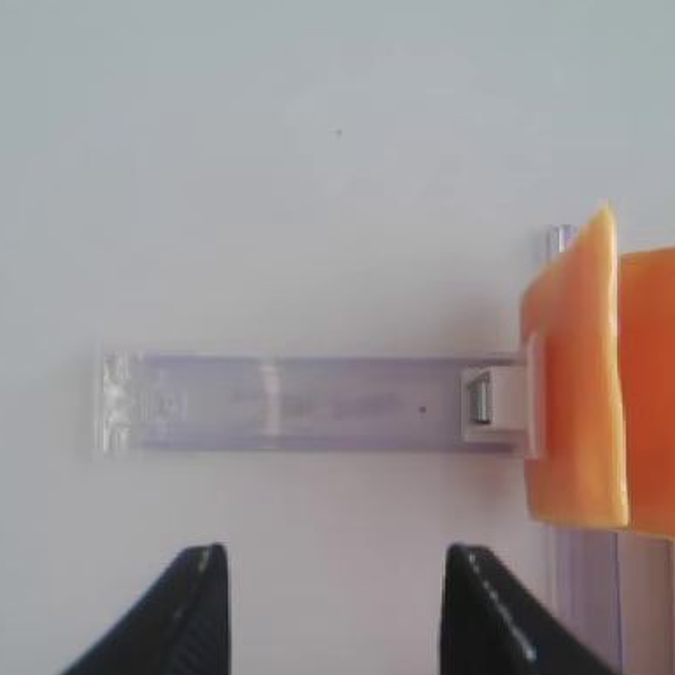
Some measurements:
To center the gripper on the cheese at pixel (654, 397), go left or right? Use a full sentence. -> Horizontally, the cheese at pixel (654, 397) is offset from the gripper to the right.
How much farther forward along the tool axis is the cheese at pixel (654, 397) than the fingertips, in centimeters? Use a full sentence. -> The along-axis distance from the fingertips to the cheese at pixel (654, 397) works out to 14.0 centimeters.
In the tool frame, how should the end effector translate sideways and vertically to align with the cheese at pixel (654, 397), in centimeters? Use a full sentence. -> The alignment correction needed for the cheese at pixel (654, 397) in the end effector's frame is 10.0 centimeters right and 3.0 centimeters down.
